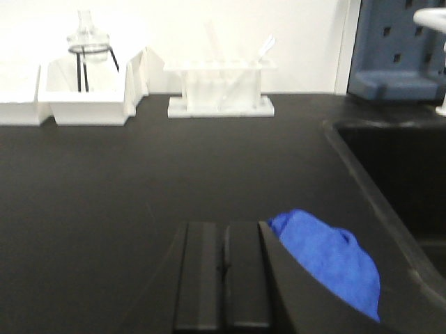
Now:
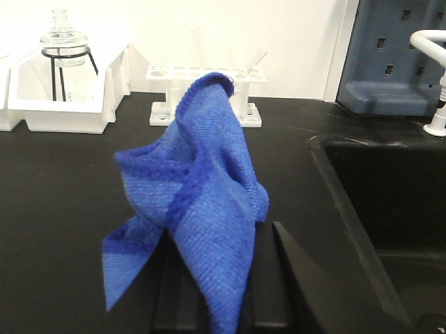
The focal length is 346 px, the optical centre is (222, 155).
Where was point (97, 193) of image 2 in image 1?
[120, 169]
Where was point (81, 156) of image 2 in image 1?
[105, 142]
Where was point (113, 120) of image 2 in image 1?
[134, 114]
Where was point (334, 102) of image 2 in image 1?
[345, 94]
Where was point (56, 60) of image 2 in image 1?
[81, 56]
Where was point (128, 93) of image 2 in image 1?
[147, 94]
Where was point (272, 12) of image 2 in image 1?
[279, 9]
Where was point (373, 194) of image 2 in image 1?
[390, 177]
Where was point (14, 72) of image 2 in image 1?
[43, 68]
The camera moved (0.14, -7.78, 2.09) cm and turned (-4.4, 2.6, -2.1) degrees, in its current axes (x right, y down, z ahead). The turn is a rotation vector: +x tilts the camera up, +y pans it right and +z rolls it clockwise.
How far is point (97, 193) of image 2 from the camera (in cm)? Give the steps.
Match in image 1: (120, 169)
Lens distortion: small
With the camera's turn undone = (120, 169) rotated by (4.4, -2.6, 2.1) degrees = (103, 138)
Parallax in y = 138 − 193 = -55 px
Pixels from centre = 138 − 155 = -17 px
Depth = (focal length × move down − pixels from centre × move ahead) / parallax = (346 × (-7.78) − (-17) × 2.09) / (-55) = (-2691.88 − (-35.53)) / (-55) = -2656.35 / (-55) = 48.3 cm
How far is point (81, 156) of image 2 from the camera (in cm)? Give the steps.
Match in image 1: (105, 142)
Lens distortion: small
With the camera's turn undone = (105, 142) rotated by (4.4, -2.6, 2.1) degrees = (87, 110)
Parallax in y = 110 − 156 = -46 px
Pixels from centre = 110 − 155 = -45 px
Depth = (focal length × move down − pixels from centre × move ahead) / parallax = (346 × (-7.78) − (-45) × 2.09) / (-46) = (-2691.88 − (-94.05)) / (-46) = -2597.83 / (-46) = 56.5 cm
